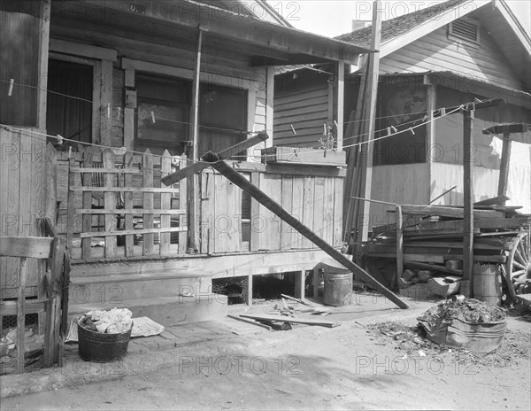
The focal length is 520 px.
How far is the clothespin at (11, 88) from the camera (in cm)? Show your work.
Edge pixels: (12, 78), (8, 96)
Actual span ≈ 21.2 cm
Span in pixels = sqrt((12 - 8)^2 + (96 - 78)^2) = 18 px
Distance from the camera = focal length * actual span / span in pixels = 520 * 21.2 / 18 = 612.4 cm
